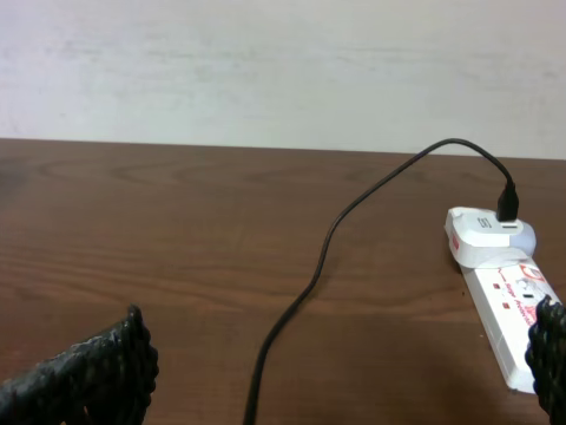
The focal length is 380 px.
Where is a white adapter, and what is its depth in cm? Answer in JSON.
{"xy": [493, 246], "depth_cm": 32.6}
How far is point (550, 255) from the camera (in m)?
0.395
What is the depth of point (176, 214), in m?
0.449
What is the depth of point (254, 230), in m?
0.423
